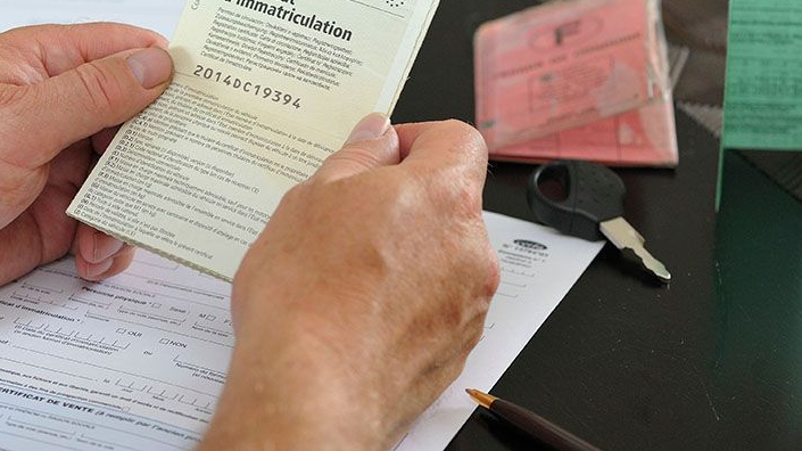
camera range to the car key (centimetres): 93.1
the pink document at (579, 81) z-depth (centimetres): 99.8
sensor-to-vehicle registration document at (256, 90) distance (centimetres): 88.2
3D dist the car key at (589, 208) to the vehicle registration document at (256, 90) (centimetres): 17.0
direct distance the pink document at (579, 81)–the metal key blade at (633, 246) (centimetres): 11.0
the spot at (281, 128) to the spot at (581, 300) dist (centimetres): 15.6
